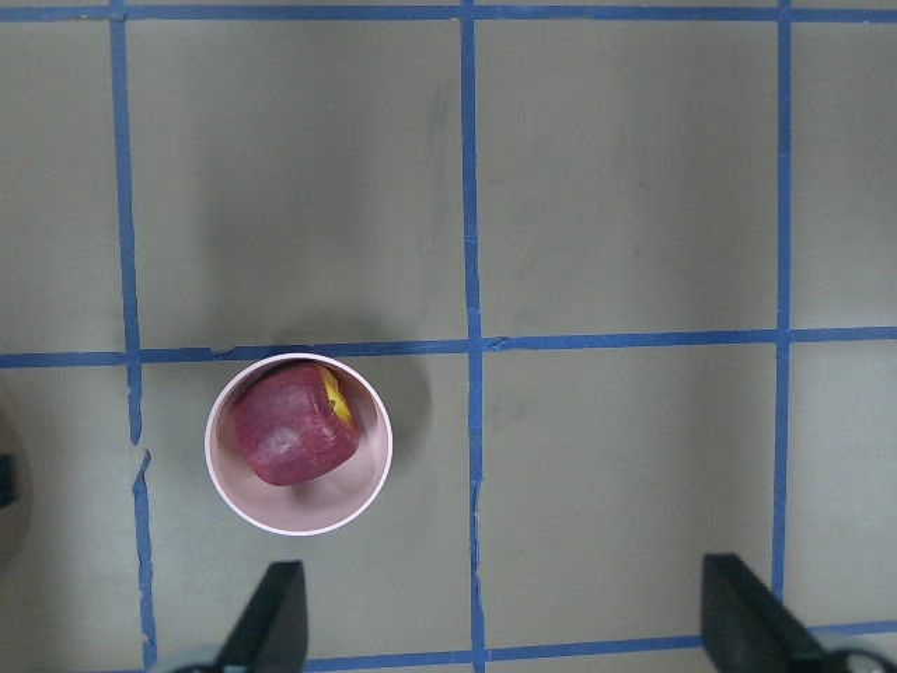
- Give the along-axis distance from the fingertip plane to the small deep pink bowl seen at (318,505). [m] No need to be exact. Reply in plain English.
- The gripper's remaining advance to be level with the small deep pink bowl seen at (318,505) is 0.28 m.
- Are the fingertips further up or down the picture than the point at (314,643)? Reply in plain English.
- In the picture, the fingertips appear further up.
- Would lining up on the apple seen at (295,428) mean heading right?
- no
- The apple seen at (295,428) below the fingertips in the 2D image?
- No.
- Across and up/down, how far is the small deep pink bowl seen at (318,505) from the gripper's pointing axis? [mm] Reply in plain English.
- The alignment correction needed for the small deep pink bowl seen at (318,505) in the tool frame is 107 mm left and 88 mm down.
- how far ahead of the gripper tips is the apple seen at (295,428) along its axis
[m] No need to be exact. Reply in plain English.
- Projected onto the approach axis, the distance from the fingertips to the apple seen at (295,428) comes to 0.24 m.
